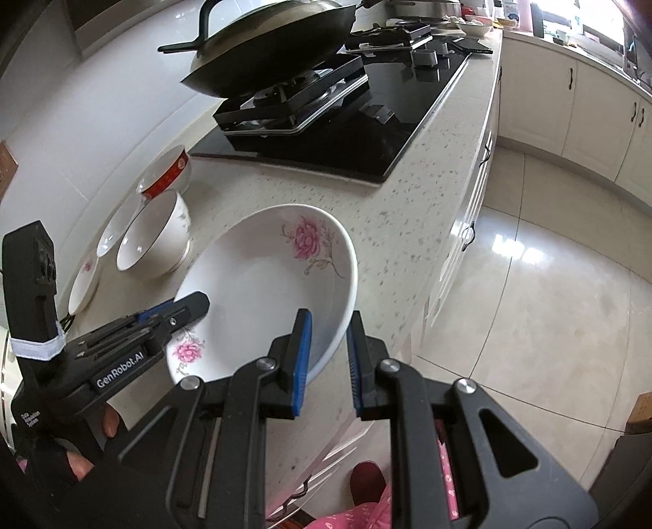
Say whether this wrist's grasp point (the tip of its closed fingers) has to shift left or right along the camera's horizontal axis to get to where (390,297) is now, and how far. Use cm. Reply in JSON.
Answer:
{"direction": "right", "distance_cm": 3.8}

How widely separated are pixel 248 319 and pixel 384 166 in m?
0.169

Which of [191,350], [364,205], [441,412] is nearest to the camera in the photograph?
[441,412]

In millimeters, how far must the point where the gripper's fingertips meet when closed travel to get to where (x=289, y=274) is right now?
51

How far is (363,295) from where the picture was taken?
16.2 cm

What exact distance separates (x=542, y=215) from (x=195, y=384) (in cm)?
148.1

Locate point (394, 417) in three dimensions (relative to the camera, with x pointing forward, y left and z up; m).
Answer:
(0.063, -0.020, -0.048)

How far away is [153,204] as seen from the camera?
0.243 m

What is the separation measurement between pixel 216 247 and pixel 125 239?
6.50 inches

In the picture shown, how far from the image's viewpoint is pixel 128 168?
16.19 inches

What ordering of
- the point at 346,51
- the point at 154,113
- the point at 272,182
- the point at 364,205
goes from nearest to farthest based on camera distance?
1. the point at 364,205
2. the point at 272,182
3. the point at 154,113
4. the point at 346,51

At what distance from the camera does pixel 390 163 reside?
211 mm

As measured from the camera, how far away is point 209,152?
1.217ft

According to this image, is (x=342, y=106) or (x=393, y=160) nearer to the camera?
(x=393, y=160)

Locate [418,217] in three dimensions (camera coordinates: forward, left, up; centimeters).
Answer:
(18.0, -6.8, 3.1)

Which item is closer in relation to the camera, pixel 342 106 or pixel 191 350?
pixel 191 350

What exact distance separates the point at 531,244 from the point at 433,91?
1.052 m

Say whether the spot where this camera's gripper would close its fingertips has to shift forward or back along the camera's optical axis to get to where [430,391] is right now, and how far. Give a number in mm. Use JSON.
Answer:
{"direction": "back", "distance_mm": 61}

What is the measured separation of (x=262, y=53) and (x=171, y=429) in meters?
0.312

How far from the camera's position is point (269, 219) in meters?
0.172

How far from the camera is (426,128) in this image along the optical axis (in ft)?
0.769

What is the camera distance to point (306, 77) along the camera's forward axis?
318 mm

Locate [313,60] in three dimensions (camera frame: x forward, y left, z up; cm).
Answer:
(25.2, 2.0, 25.8)

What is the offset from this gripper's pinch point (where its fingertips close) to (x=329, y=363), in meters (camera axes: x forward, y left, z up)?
(0.015, 0.000, -0.028)

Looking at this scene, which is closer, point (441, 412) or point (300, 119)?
point (441, 412)

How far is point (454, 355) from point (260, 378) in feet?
3.118

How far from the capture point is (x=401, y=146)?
22.0 cm
